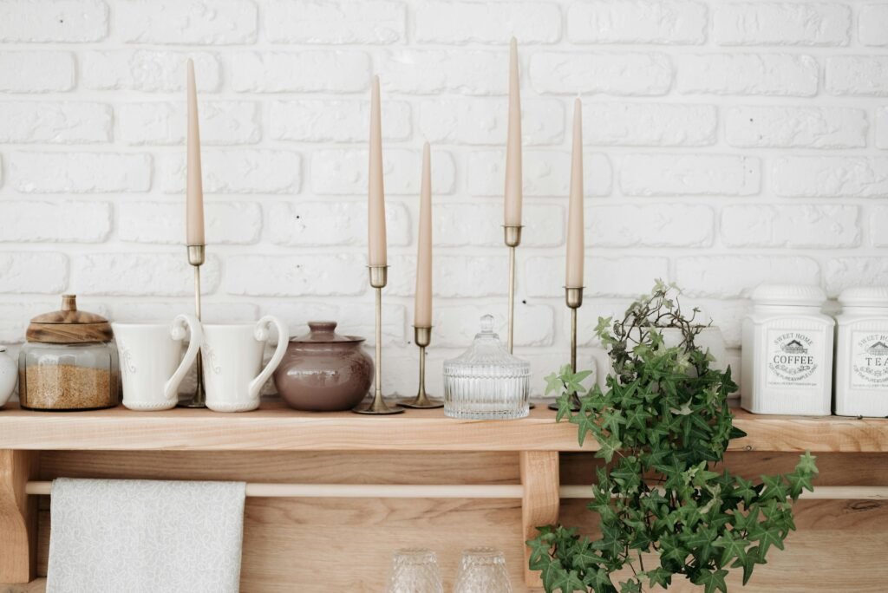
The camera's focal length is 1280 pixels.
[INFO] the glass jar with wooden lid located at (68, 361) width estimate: 0.13 m
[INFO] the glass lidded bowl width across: 0.11 m
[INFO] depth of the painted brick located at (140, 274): 1.75 m
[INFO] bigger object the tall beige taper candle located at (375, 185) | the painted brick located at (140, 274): the tall beige taper candle
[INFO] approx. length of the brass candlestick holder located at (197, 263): 0.21 m
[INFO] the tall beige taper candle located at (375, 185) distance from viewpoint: 1.63 m
